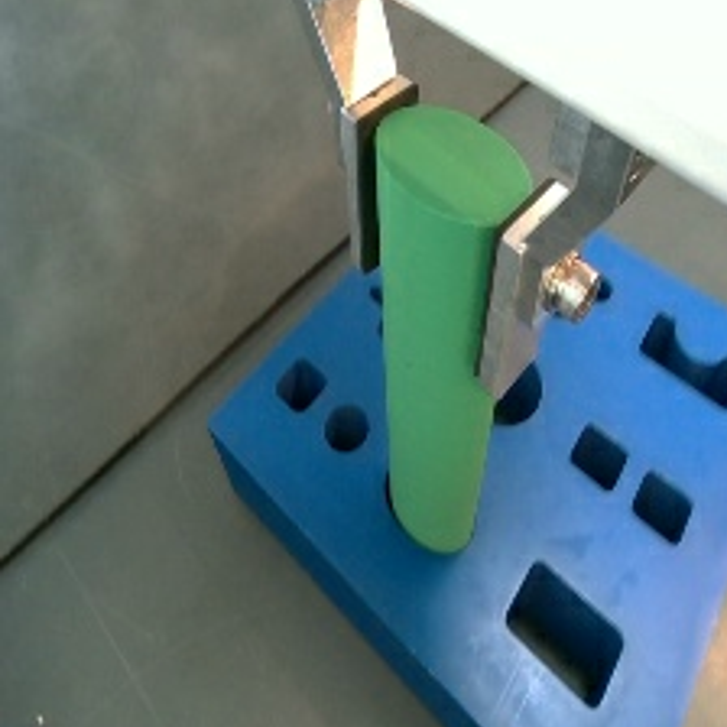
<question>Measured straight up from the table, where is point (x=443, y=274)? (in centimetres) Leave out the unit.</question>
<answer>16.8</answer>
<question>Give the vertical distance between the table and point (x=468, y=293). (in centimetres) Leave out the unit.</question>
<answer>16.3</answer>
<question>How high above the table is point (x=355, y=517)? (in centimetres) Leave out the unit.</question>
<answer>4.9</answer>
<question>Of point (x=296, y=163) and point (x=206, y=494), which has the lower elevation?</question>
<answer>point (x=206, y=494)</answer>
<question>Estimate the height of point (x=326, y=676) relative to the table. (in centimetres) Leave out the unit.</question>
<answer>0.0</answer>
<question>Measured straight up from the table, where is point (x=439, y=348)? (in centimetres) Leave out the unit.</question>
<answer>14.7</answer>
